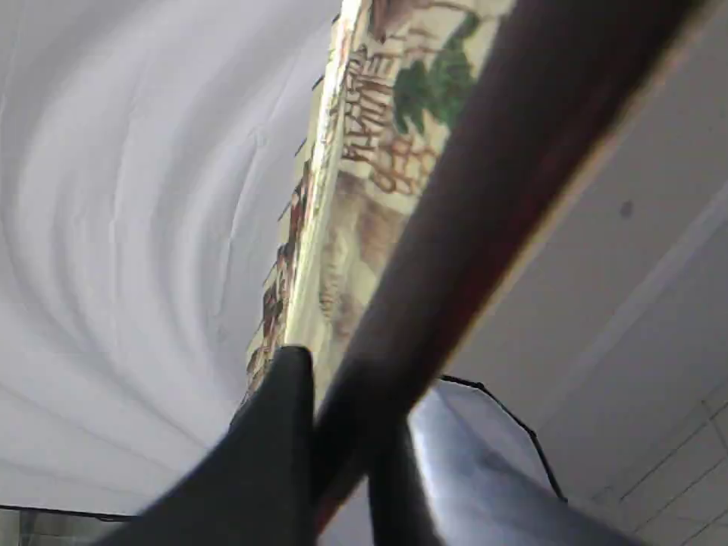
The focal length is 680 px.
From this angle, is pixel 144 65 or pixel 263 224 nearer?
pixel 144 65

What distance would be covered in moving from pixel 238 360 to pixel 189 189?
646mm

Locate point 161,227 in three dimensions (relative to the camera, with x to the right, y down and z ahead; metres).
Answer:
(-0.479, -0.108, 1.590)

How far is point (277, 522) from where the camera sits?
0.07 meters

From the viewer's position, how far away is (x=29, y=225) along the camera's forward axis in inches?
59.32

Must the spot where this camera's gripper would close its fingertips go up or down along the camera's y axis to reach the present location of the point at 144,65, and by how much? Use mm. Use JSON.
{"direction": "up", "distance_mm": 423}

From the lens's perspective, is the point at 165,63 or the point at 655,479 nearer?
the point at 165,63

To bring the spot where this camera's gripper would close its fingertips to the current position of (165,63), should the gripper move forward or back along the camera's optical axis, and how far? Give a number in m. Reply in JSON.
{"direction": "forward", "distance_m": 1.170}

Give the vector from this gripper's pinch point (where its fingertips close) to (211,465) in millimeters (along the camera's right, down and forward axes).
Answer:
(-13, -1, -45)

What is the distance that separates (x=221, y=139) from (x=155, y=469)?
1324mm

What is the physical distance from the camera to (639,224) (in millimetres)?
3329

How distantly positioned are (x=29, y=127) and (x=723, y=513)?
4.05 metres

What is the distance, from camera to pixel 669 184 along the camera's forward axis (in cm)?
318.9

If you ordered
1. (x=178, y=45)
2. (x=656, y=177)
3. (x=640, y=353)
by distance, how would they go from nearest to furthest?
1. (x=178, y=45)
2. (x=656, y=177)
3. (x=640, y=353)

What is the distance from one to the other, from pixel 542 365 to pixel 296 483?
3966 mm

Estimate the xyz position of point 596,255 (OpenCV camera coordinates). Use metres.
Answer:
(1.134, -0.090, 3.418)

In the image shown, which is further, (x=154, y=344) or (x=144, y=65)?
(x=154, y=344)

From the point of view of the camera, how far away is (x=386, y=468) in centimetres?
9.6

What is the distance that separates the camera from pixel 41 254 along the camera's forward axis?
5.169 ft

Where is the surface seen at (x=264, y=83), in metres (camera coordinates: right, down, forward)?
(-0.204, -0.389, 1.372)

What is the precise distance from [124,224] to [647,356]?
3.27m

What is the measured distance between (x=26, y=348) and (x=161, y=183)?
25.76 inches

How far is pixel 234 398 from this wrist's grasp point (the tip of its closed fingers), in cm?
206.1

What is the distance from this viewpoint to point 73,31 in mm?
1214

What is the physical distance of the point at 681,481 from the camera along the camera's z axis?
4277 millimetres

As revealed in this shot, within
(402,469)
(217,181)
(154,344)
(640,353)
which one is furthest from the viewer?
(640,353)

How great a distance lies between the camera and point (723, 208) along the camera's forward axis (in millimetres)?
3283
